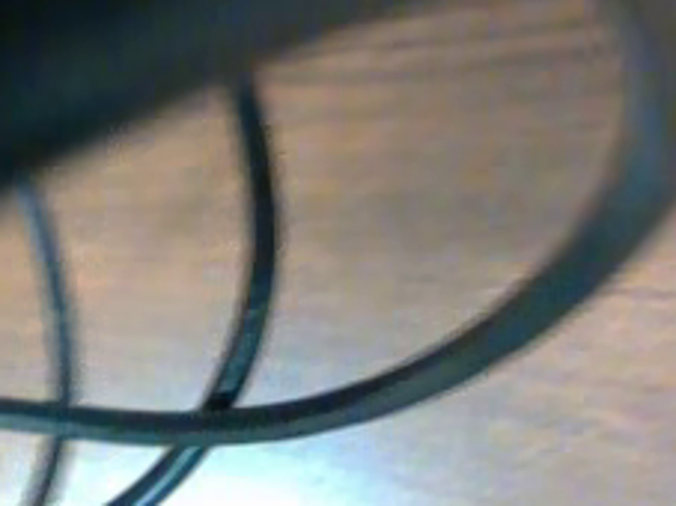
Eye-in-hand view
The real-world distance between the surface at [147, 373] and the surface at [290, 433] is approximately 9 cm.
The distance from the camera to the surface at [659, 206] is 29 cm.
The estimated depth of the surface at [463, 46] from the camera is 33 cm.
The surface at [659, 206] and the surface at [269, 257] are 15 cm apart.
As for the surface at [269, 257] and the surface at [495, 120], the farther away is the surface at [269, 257].
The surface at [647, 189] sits 29 cm from the camera.
